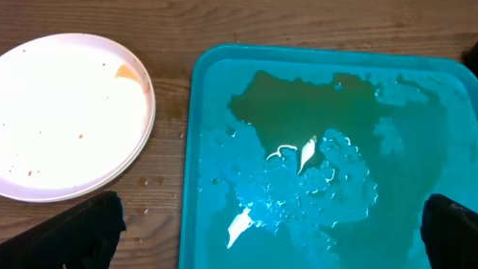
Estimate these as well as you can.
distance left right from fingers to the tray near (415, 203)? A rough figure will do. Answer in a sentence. With respect to the gripper tips, the lateral displacement of the tray near (415, 203) is 17 cm right.
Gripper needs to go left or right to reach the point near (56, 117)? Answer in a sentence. The point near (56, 117) is positioned to the gripper's left.
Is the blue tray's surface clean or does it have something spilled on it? It has a spill that looks wet, with some small whitish bits on it.
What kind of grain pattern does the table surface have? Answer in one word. Wood
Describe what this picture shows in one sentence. A white plate and a blue tray with a wet-looking spill and a few whitish bits sit on a brown wooden surface, with dark gripper fingers at the lower left and right edges.
